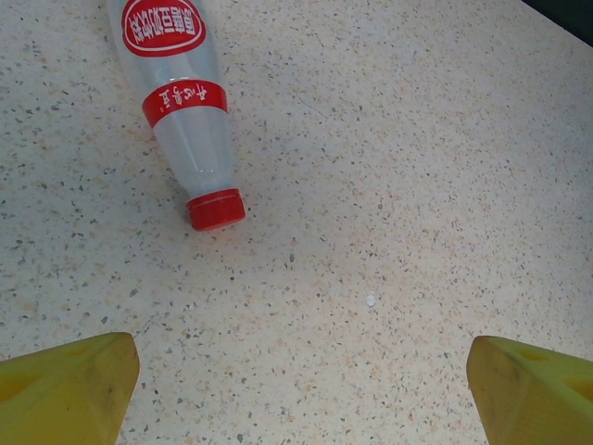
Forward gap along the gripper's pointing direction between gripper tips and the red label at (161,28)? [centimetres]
approx. 13.6 cm

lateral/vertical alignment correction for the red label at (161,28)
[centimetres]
7.2 cm left, 7.8 cm up

